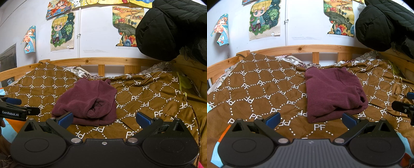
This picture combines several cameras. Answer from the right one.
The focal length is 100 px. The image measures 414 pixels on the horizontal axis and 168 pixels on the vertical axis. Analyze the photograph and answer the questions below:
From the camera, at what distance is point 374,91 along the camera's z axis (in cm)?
37.4

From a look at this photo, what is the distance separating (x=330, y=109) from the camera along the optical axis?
0.255 m

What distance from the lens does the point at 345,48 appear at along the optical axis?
0.636m

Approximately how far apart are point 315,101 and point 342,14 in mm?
732

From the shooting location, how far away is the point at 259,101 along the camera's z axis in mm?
303

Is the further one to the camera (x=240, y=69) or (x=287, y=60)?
(x=287, y=60)

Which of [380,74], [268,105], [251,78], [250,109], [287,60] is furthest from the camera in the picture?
[287,60]

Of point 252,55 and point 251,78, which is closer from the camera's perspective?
point 251,78

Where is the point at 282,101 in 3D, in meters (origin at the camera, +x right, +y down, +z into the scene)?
(-0.108, 0.044, 0.342)

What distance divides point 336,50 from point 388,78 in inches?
15.97

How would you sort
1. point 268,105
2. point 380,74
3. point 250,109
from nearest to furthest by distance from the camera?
point 250,109
point 268,105
point 380,74

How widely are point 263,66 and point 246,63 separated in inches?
3.60

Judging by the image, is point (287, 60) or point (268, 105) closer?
point (268, 105)

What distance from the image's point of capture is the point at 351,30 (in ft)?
2.084

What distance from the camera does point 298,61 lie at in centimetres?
62.0

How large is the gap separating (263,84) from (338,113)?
313mm

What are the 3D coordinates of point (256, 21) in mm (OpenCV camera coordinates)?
(-416, -515, 502)

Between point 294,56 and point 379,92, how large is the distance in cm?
56.9

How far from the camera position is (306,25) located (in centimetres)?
58.9

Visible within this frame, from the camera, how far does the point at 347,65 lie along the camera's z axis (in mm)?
499

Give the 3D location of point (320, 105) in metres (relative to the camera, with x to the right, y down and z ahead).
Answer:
(0.024, 0.043, 0.258)

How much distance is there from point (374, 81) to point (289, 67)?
0.474 m

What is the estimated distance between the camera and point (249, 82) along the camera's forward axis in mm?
337
